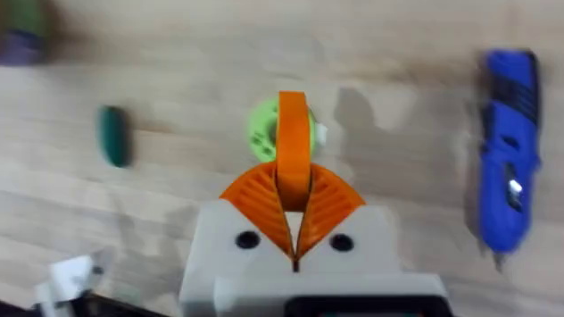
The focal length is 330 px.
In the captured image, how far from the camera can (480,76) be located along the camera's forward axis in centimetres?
35.8

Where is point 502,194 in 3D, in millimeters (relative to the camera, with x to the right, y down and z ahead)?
(225, 36, 329)

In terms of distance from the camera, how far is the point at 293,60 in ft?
1.354

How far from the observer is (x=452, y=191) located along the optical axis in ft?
1.254

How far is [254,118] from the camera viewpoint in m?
0.420

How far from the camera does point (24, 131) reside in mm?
559

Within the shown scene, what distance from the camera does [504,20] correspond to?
0.344 metres

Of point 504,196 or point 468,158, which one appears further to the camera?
point 468,158

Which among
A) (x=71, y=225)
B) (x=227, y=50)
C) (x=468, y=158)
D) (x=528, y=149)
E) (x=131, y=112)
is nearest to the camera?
(x=528, y=149)

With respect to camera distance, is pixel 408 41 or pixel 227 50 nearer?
pixel 408 41

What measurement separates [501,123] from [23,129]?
700 mm

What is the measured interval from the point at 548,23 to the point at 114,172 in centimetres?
59.5

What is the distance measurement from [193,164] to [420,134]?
1.016 ft

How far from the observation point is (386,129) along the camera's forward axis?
394mm

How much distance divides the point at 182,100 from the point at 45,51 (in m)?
0.254

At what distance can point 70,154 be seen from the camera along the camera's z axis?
0.539 metres

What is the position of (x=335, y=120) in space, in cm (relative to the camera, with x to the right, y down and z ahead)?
(6.7, -4.7, 41.0)

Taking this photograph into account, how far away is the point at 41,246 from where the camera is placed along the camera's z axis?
1.929ft

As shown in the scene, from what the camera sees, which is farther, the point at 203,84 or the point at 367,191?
the point at 203,84

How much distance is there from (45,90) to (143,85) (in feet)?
0.612

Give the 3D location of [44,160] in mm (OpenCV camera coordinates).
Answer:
(-401, 3, 556)

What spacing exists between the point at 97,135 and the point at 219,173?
21.5cm

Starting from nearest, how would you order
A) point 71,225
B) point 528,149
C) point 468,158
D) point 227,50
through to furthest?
point 528,149
point 468,158
point 227,50
point 71,225
